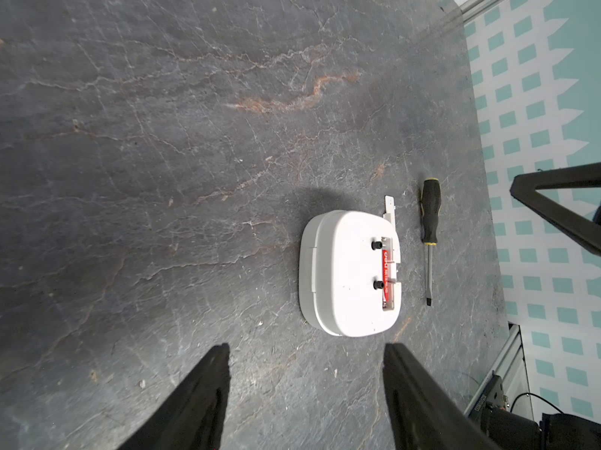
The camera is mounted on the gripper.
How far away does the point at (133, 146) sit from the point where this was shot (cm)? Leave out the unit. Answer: 13.9
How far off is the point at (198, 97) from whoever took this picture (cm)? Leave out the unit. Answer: 16.3
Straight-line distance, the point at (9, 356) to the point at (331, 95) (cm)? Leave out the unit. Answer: 26.8
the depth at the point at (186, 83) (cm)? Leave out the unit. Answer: 15.9
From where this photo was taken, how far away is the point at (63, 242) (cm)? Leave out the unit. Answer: 11.9
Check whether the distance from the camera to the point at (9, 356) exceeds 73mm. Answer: Yes
